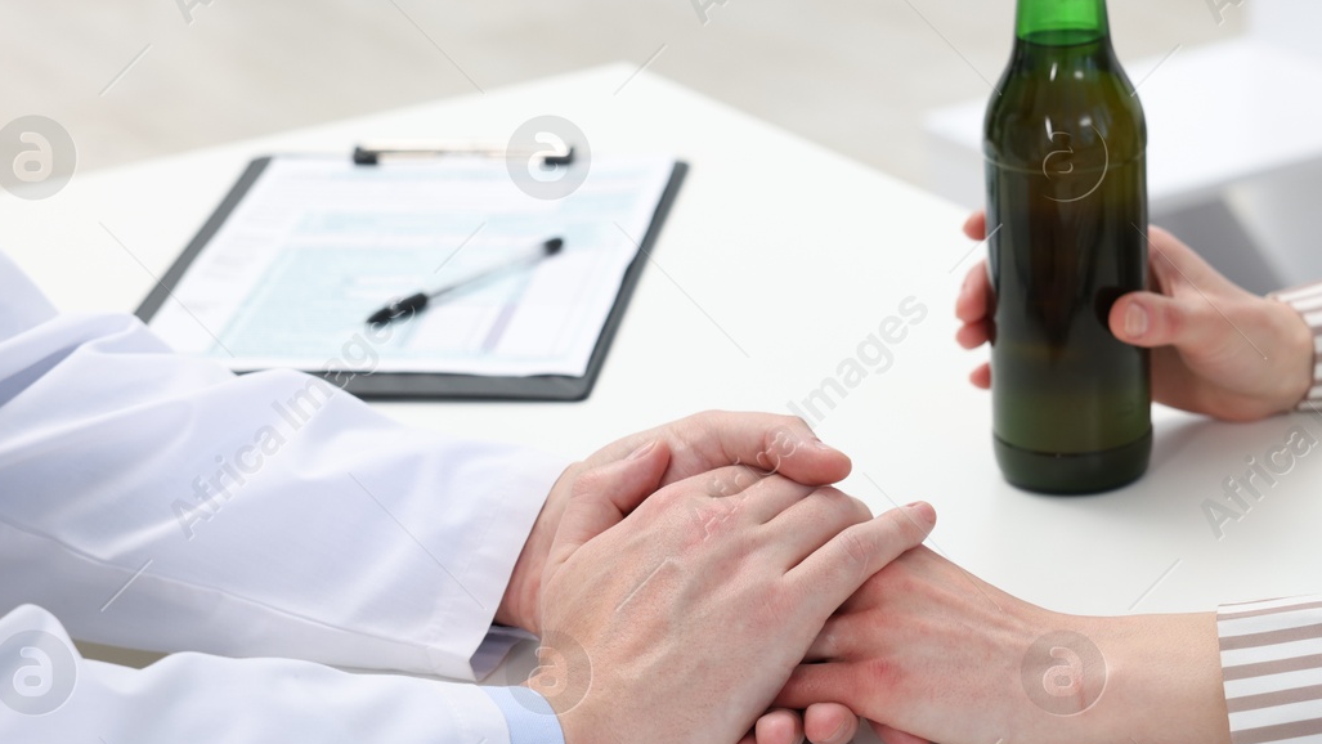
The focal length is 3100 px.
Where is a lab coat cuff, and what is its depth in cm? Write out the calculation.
Pixel: (501, 556)
Edges: (467, 676), (529, 449)
Size in pixels = sqrt((529 - 467)^2 + (676 - 449)^2) = 235 px
True size: about 8.8 cm
Depth = focal length * true size / size in pixels = 3100 * 8.8 / 235 = 116.1 cm
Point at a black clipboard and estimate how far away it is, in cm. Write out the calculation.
Pixel: (446, 382)
Edges: (153, 288), (610, 337)
Size in pixels = sqrt((610 - 153)^2 + (337 - 288)^2) = 460 px
True size: about 19.3 cm
Depth = focal length * true size / size in pixels = 3100 * 19.3 / 460 = 130.1 cm
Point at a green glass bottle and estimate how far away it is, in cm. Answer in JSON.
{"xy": [1067, 204], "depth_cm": 115.6}
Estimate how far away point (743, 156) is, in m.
1.537
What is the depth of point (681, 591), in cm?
108.9
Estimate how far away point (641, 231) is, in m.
1.440
